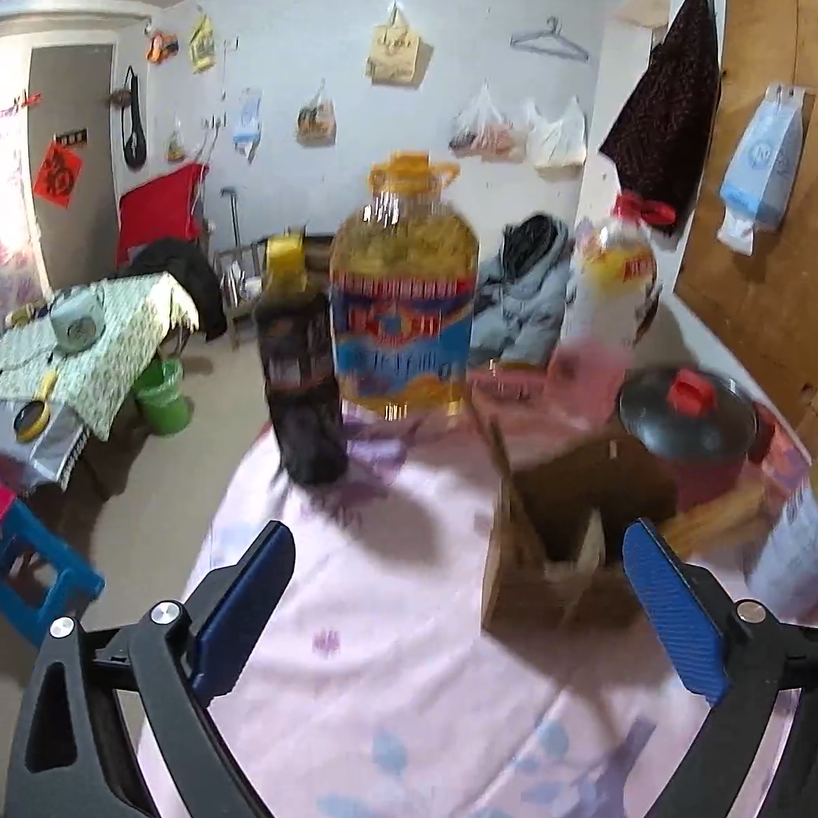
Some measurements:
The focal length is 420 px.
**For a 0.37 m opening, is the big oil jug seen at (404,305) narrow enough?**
yes

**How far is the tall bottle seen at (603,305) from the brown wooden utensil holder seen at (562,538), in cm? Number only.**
26.4

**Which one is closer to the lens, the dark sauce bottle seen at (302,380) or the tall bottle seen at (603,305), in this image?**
dark sauce bottle

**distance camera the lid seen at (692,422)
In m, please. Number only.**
0.383

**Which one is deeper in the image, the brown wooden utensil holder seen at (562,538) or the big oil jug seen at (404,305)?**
big oil jug

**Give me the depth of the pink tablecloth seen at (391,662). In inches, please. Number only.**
12.1

